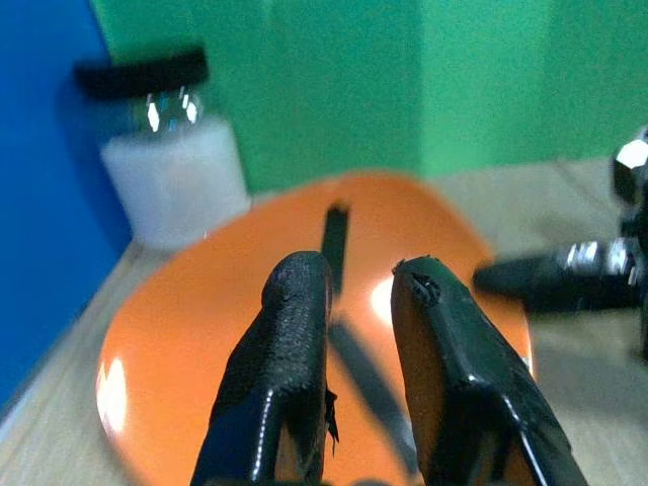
Estimate the distance between the camera and pixel (42,422).
1. 9.5 inches
2. 5.1 inches
3. 2.8 inches
1
In terms of depth, which comes first from the camera: pixel (37,385) or pixel (618,277)?
1. pixel (37,385)
2. pixel (618,277)
2
I want to know how far pixel (534,95) is from the camera.
1. 15.8 inches
2. 6.7 inches
3. 24.3 inches
4. 10.3 inches
1
What's the depth to pixel (457,130)?
1. 16.5 inches
2. 7.9 inches
1
Report the depth value at pixel (456,382).
1. 0.4 inches
2. 0.7 inches
3. 2.4 inches
4. 1.3 inches
3
Give me the depth of pixel (47,325).
1. 6.5 inches
2. 19.3 inches
3. 11.2 inches
3
